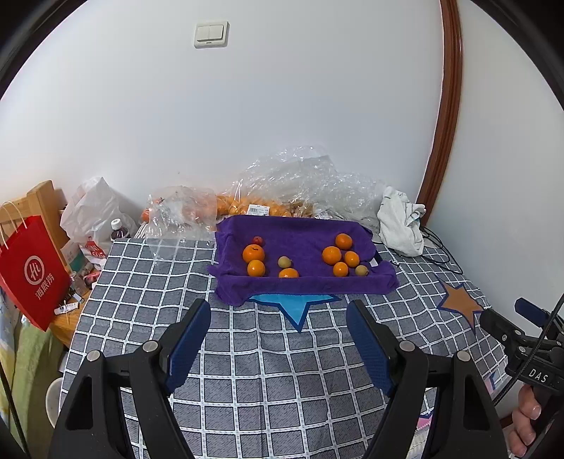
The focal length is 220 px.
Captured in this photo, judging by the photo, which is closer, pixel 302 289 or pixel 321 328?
pixel 321 328

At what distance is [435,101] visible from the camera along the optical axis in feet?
1.631

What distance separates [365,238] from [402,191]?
1.223ft

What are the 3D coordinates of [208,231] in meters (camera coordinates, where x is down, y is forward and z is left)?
(-0.032, 0.476, 0.160)

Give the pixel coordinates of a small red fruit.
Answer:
(258, 241)

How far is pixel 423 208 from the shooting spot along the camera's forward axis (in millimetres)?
528

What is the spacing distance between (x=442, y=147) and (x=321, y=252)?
63.7cm

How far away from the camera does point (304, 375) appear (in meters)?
0.260

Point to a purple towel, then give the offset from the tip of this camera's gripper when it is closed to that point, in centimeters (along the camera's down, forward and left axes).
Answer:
(303, 233), offset (-6.5, 40.5, -6.2)

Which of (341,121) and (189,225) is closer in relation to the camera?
(189,225)

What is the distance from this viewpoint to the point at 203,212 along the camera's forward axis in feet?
1.635

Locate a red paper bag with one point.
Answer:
(30, 272)

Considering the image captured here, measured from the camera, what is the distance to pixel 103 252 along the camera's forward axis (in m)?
0.488

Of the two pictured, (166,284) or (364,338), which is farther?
(166,284)

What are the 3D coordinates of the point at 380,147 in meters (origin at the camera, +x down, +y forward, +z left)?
(-0.322, 0.604, -0.334)

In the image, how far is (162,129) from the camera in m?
0.488

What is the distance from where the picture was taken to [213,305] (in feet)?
1.109

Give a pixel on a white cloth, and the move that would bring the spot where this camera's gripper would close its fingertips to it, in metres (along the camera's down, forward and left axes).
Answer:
(400,224), offset (-0.090, 0.372, -0.320)

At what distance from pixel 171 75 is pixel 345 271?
0.666 m

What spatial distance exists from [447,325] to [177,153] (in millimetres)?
804

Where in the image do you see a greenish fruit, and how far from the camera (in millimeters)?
[284,262], 422 millimeters

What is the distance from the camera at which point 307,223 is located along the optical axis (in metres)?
0.535
